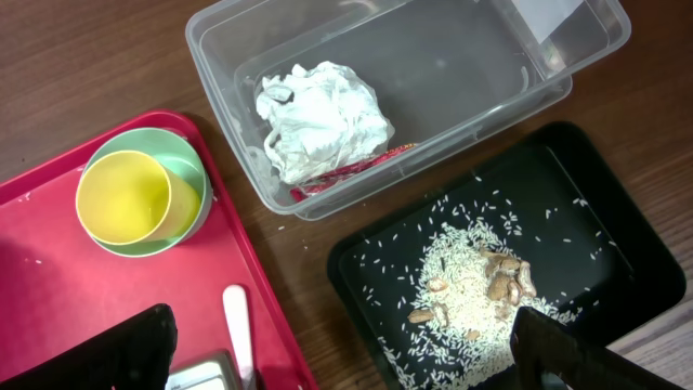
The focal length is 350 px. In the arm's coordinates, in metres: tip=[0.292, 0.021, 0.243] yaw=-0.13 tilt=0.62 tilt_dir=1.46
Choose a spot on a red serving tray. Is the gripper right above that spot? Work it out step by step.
Red serving tray: at (76, 288)
Spot straight below the gripper: (348, 279)
Offset right in the picture ≈ -0.273 m
Offset up in the picture ≈ -0.011 m
Picture right, in the arm's axes = (cos(yaw), sin(yaw)) = (cos(-0.13), sin(-0.13)) = (0.992, -0.130)
Picture up, in the arm's axes = (-sin(yaw), cos(yaw)) = (0.130, 0.992)
Move = offset right × picture right + offset up × picture up = -0.273 × (0.992, -0.130) + (-0.011) × (0.130, 0.992) = (-0.272, 0.025) m
New position = tip + move = (0.292, 0.021) + (-0.272, 0.025) = (0.020, 0.046) m
Distance to move = √((-0.272)² + 0.025²) = 0.273 m
Lined up (within 0.02 m)? 0.273 ≥ 0.02, so no
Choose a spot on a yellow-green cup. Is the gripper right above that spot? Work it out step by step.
Yellow-green cup: at (138, 204)
Spot straight below the gripper: (348, 279)
Offset right in the picture ≈ -0.195 m
Offset up in the picture ≈ 0.068 m
Picture right, in the arm's axes = (cos(yaw), sin(yaw)) = (cos(-0.13), sin(-0.13)) = (0.992, -0.130)
Picture up, in the arm's axes = (-sin(yaw), cos(yaw)) = (0.130, 0.992)
Move = offset right × picture right + offset up × picture up = -0.195 × (0.992, -0.130) + 0.068 × (0.130, 0.992) = (-0.185, 0.093) m
New position = tip + move = (0.292, 0.021) + (-0.185, 0.093) = (0.107, 0.114) m
Distance to move = √((-0.185)² + 0.093²) = 0.207 m
Lined up (within 0.02 m)? 0.207 ≥ 0.02, so no
